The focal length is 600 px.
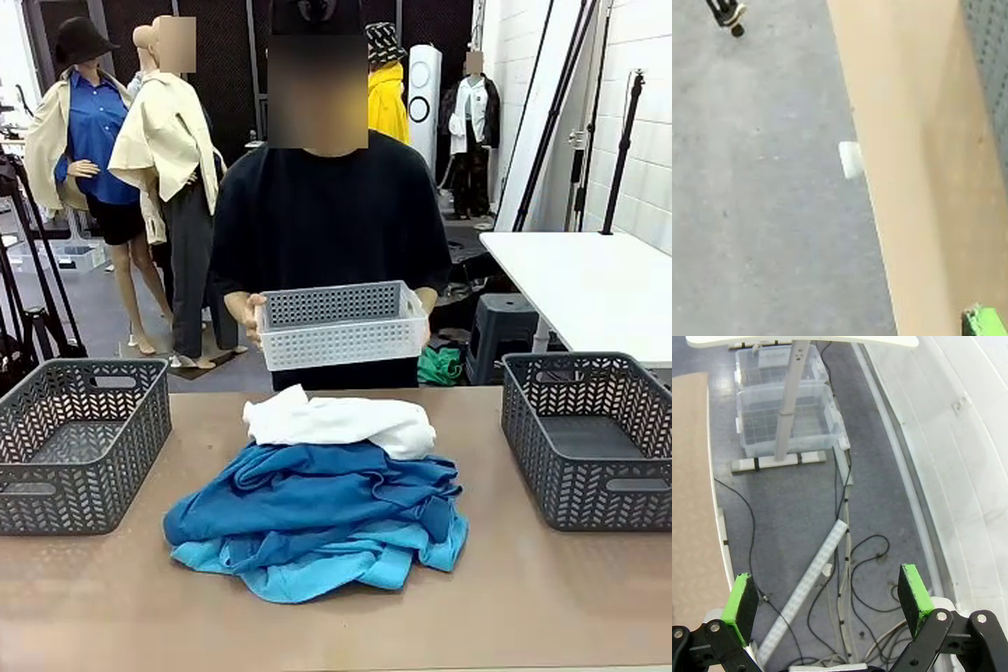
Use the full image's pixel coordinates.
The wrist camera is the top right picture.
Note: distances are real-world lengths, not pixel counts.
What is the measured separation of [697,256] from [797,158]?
309 mm

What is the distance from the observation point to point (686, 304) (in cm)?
124.2

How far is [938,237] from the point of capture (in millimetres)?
355

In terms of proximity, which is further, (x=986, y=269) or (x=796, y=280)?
(x=796, y=280)

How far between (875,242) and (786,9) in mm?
617

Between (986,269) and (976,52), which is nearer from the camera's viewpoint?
(986,269)

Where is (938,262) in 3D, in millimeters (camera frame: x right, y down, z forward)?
(59, 57, 351)

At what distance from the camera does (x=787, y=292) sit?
1.228 meters

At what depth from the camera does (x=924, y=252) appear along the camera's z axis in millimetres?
353

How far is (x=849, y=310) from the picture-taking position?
1.205m

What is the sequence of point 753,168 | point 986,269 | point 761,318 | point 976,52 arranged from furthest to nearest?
1. point 753,168
2. point 761,318
3. point 976,52
4. point 986,269

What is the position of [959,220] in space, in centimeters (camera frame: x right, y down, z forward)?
(7.3, 3.1, 35.7)

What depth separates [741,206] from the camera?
129.4 centimetres

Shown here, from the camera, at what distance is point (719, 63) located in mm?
1407

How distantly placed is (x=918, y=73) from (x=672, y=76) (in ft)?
3.711

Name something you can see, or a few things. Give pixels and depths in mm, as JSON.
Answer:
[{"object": "floor", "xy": [697, 172], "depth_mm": 1330}]

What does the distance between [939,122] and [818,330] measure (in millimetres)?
905

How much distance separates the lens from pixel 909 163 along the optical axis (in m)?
0.371
